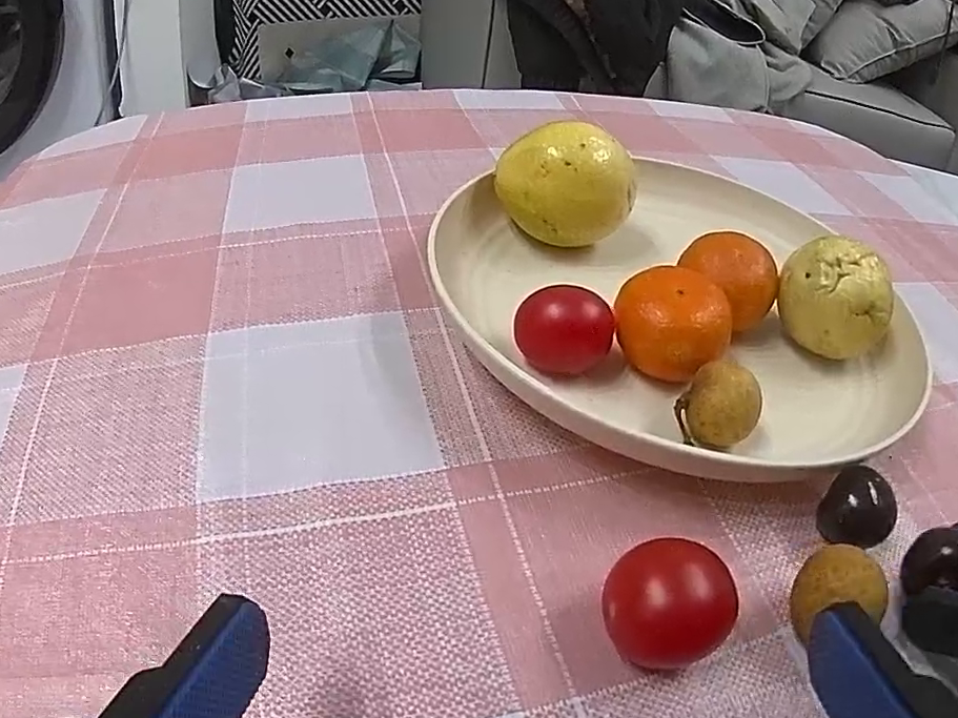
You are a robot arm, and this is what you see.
If the camera were level and pointing due south, would the plum be toward the east or west? -> west
Suppose a coordinate system puts the plum at a lower x than the red tomato located at <670, 602>. Toward which image side, left or right, does x increase? -> left
